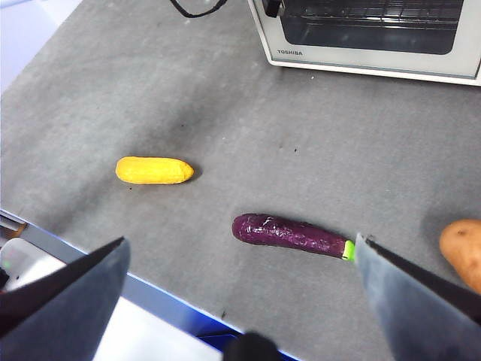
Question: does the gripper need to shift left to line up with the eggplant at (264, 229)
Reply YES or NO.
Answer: NO

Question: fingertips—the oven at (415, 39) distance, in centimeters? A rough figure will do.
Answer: ~41 cm

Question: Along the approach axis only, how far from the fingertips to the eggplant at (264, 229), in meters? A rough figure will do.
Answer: ~0.25 m

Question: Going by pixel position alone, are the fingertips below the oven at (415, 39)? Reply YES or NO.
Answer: YES

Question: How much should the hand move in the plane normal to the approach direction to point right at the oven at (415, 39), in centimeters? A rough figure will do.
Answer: right 21 cm, then up 8 cm

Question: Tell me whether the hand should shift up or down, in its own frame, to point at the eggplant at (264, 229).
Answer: down

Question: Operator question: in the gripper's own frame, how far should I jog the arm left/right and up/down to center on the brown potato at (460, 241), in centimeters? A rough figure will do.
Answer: right 21 cm, then down 11 cm

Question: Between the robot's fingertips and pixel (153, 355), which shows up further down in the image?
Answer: pixel (153, 355)

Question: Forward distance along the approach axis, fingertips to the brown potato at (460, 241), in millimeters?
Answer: ~175 mm

